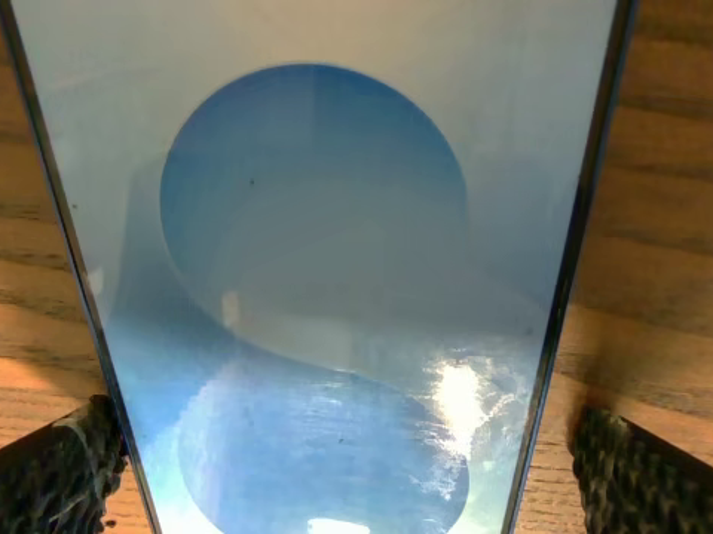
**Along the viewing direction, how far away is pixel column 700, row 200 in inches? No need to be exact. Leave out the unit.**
3

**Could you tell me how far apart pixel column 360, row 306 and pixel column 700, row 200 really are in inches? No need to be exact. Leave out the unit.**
2

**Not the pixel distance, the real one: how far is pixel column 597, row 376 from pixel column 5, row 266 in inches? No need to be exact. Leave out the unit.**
4

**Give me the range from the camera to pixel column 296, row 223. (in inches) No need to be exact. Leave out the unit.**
3

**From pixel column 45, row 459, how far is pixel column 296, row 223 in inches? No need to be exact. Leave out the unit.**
2

